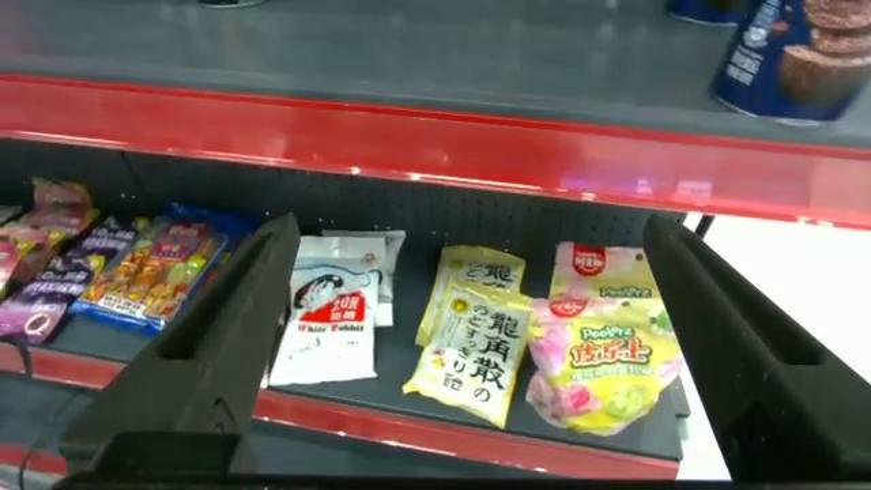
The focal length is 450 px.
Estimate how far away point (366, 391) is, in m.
0.57
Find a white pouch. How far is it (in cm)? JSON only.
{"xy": [328, 340], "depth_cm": 59.4}
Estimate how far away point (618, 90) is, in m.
0.26
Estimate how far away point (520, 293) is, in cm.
66.8
